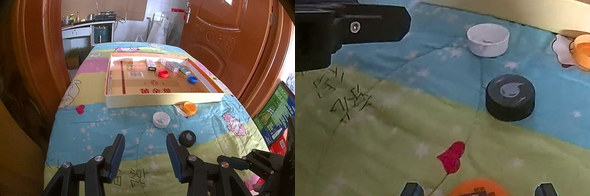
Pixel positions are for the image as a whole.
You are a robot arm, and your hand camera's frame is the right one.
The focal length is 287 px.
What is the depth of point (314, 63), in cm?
7.7
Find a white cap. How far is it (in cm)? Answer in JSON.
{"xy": [488, 38], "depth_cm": 20.2}
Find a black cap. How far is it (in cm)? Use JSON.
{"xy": [510, 96], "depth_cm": 16.3}
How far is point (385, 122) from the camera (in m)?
0.168
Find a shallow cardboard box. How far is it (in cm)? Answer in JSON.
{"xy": [533, 3], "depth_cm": 21.1}
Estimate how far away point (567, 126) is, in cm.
16.2
